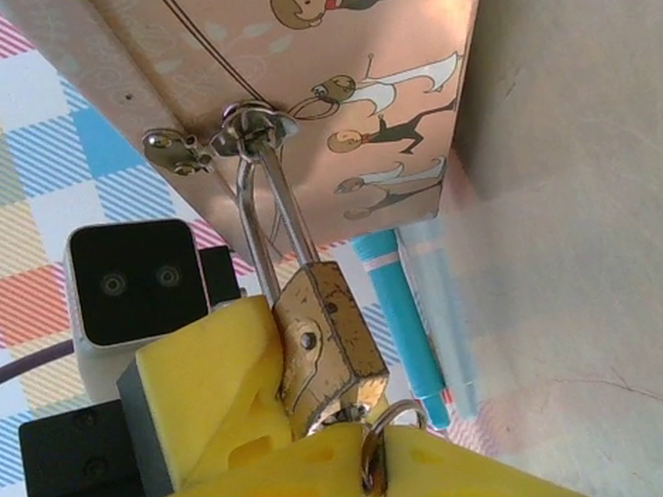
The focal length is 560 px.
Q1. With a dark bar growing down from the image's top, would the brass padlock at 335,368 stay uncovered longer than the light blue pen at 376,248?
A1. Yes

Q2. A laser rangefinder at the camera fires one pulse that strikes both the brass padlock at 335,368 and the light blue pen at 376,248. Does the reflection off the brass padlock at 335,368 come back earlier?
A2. Yes

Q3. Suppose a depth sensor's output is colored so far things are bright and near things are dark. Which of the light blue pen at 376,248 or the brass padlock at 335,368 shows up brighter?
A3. The light blue pen

